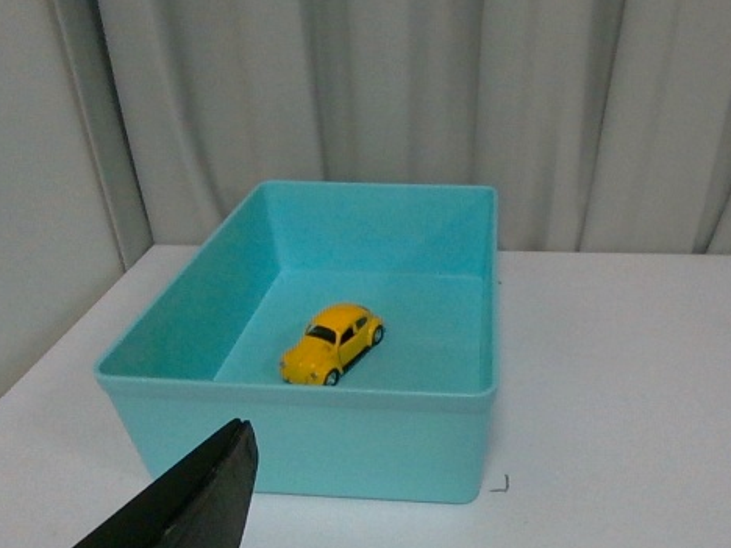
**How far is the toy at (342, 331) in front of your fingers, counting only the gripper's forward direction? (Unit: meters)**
Around 0.337 m forward.

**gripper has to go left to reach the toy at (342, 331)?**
yes

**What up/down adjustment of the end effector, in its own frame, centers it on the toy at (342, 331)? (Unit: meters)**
Move 0.205 m down.

